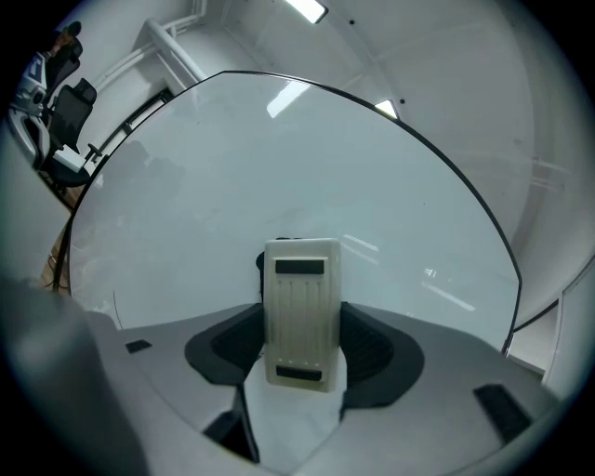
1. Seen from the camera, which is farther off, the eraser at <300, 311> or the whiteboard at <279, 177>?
the whiteboard
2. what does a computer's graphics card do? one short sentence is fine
it does the calculations needed to draw images and video on the screen.
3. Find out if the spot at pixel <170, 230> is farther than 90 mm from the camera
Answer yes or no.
yes
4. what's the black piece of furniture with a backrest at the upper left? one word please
chair
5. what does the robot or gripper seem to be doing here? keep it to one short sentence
it seems to be holding an eraser up to a whiteboard, probably to wipe it.
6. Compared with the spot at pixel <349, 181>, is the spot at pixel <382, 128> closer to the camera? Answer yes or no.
no
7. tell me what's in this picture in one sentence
a fisheye view of a grey gripper with dark pads holding a cream-coloured block in front of a shiny white board, with office chairs off to the upper left.
